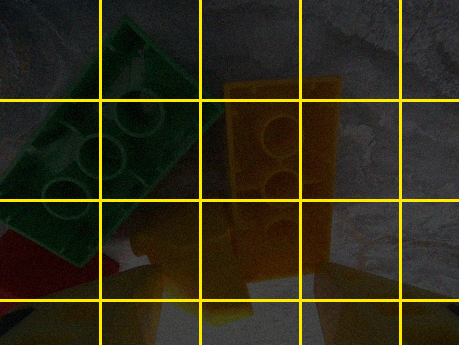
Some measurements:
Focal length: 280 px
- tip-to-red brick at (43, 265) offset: Left: 0.061 m / up: 0.008 m / back: 0.003 m
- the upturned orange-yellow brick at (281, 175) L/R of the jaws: Right
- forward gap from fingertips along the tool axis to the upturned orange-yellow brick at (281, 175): 0.015 m
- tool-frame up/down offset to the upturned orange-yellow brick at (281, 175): Up: 0.031 m
